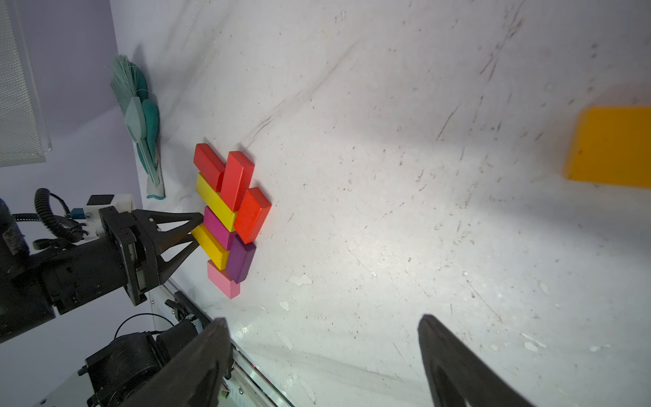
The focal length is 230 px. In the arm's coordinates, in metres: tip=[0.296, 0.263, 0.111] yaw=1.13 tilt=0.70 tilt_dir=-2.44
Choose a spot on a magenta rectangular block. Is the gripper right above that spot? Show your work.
Magenta rectangular block: at (224, 236)
Spot straight below the gripper: (401, 252)
Offset right in the picture ≈ -0.217 m
Offset up in the picture ≈ -0.033 m, ignoring height (the point only appears above the landing spot because of the viewpoint)
Picture right, in the arm's axes = (cos(yaw), sin(yaw)) = (cos(1.13), sin(1.13)) = (0.427, 0.904)
Picture up, in the arm's axes = (-sin(yaw), cos(yaw)) = (-0.904, 0.427)
Move = offset right * picture right + offset up * picture up = -0.217 * (0.427, 0.904) + (-0.033) * (-0.904, 0.427) = (-0.063, -0.210) m
New position = tip + move = (0.296, 0.263) + (-0.063, -0.210) = (0.233, 0.053) m
Length of the move = sqrt((-0.063)^2 + (-0.210)^2) = 0.219 m
Lined up (within 0.02 m)? 0.219 >= 0.02, so no
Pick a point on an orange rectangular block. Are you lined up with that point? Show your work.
Orange rectangular block: at (256, 205)
Spot straight below the gripper: (401, 252)
Offset right in the picture ≈ -0.149 m
Offset up in the picture ≈ 0.015 m
Picture right, in the arm's axes = (cos(yaw), sin(yaw)) = (cos(1.13), sin(1.13)) = (0.427, 0.904)
Picture up, in the arm's axes = (-sin(yaw), cos(yaw)) = (-0.904, 0.427)
Move = offset right * picture right + offset up * picture up = -0.149 * (0.427, 0.904) + 0.015 * (-0.904, 0.427) = (-0.077, -0.128) m
New position = tip + move = (0.296, 0.263) + (-0.077, -0.128) = (0.219, 0.135) m
Length of the move = sqrt((-0.077)^2 + (-0.128)^2) = 0.149 m
Lined up (within 0.02 m)? 0.149 >= 0.02, so no
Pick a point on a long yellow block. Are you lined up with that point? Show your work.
Long yellow block: at (211, 198)
Spot straight below the gripper: (401, 252)
Offset right in the picture ≈ -0.240 m
Offset up in the picture ≈ 0.010 m
Picture right, in the arm's axes = (cos(yaw), sin(yaw)) = (cos(1.13), sin(1.13)) = (0.427, 0.904)
Picture up, in the arm's axes = (-sin(yaw), cos(yaw)) = (-0.904, 0.427)
Move = offset right * picture right + offset up * picture up = -0.240 * (0.427, 0.904) + 0.010 * (-0.904, 0.427) = (-0.112, -0.213) m
New position = tip + move = (0.296, 0.263) + (-0.112, -0.213) = (0.184, 0.050) m
Length of the move = sqrt((-0.112)^2 + (-0.213)^2) = 0.241 m
Lined up (within 0.02 m)? 0.241 >= 0.02, so no
